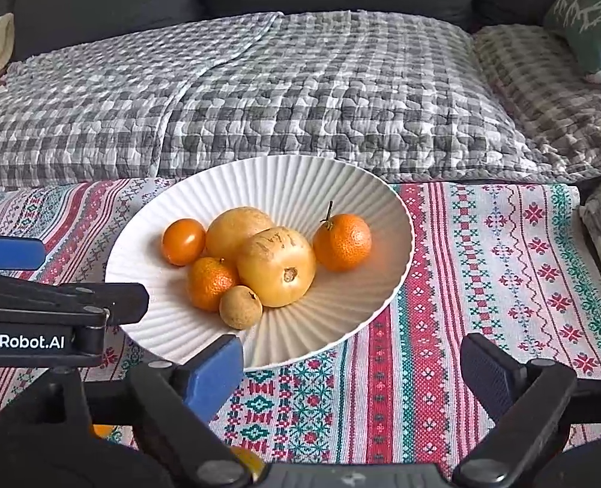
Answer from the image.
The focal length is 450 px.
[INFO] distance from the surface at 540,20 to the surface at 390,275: 28.1 inches
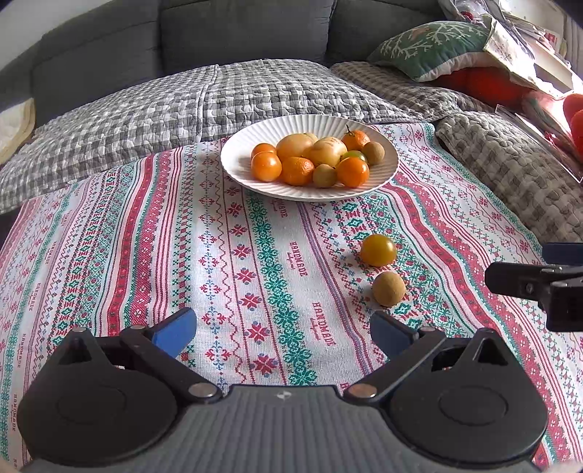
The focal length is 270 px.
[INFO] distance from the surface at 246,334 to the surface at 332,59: 37.0 inches
